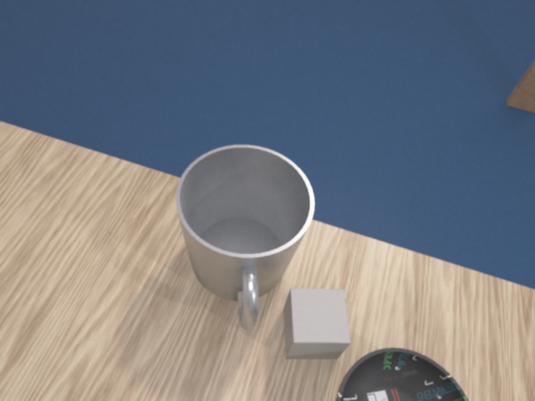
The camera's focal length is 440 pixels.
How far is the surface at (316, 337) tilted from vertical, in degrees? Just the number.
90
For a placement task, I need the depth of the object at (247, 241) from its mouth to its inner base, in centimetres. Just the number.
8.3
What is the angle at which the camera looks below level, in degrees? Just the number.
54
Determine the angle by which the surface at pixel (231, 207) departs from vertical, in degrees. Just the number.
5
